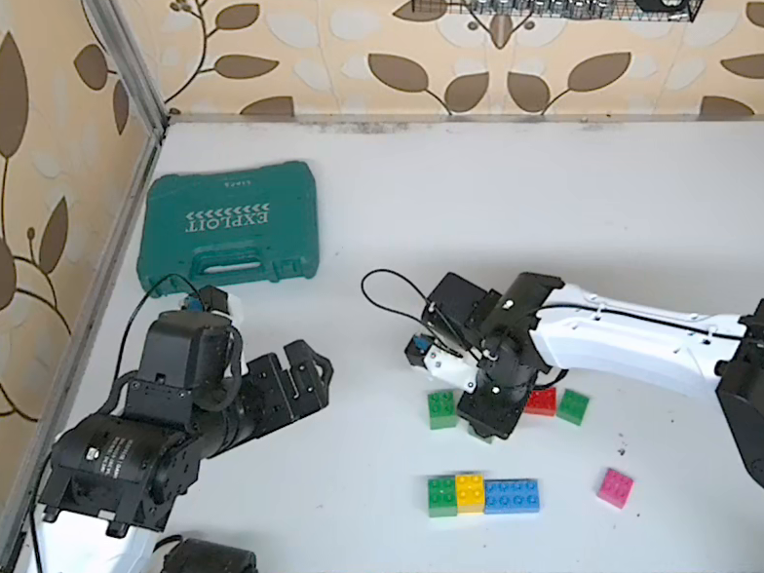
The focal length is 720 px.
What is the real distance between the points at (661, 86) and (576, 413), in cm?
58.7
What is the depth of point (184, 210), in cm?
104.8
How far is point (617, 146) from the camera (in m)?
1.22
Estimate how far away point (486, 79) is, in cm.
120.6
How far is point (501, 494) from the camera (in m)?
0.83
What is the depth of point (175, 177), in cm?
109.2
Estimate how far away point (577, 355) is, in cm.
61.0
